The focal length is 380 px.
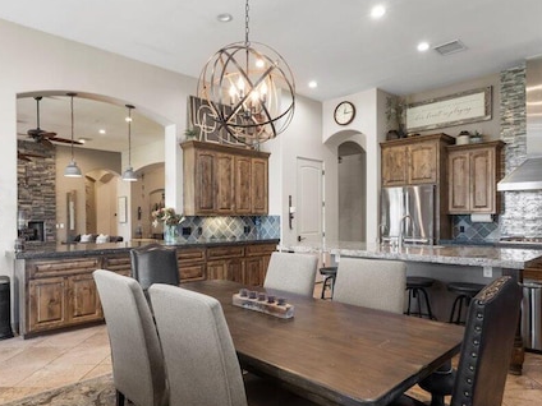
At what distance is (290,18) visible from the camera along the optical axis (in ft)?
14.0

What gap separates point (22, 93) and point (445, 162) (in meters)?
5.84

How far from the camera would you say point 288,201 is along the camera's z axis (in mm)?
6548

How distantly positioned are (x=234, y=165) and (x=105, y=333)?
305 cm

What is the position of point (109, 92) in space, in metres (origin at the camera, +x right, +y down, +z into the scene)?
(-2.07, -1.41, 4.96)

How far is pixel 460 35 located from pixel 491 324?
4.56 m

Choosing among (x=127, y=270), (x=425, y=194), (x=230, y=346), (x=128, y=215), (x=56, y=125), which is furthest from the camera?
(x=128, y=215)

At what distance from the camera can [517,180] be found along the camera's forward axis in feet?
17.5

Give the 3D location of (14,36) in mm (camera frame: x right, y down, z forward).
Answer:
(-2824, -1827, 4293)

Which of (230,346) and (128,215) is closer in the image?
(230,346)

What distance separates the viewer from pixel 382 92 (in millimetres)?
6643

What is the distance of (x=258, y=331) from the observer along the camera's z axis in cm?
182

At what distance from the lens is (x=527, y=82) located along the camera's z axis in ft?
17.9

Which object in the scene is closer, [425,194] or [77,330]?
[77,330]

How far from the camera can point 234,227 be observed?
642 centimetres

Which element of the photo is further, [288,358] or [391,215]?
[391,215]

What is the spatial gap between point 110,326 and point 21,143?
9.23 meters

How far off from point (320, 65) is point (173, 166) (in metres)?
2.56

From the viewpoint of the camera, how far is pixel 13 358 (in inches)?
135

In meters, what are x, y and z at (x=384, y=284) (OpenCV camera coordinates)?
(0.72, 0.52, 2.42)

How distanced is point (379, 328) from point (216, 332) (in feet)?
3.00

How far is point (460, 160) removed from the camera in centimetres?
602

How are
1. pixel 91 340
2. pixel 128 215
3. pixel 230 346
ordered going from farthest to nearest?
pixel 128 215 > pixel 91 340 > pixel 230 346
